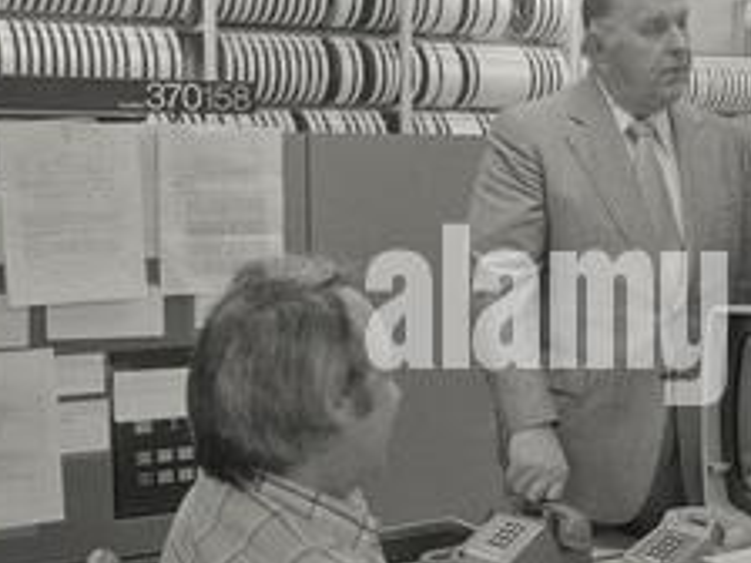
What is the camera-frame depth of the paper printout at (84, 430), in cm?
222.3
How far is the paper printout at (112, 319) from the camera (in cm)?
222.7
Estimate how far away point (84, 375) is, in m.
2.213
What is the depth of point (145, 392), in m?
2.273
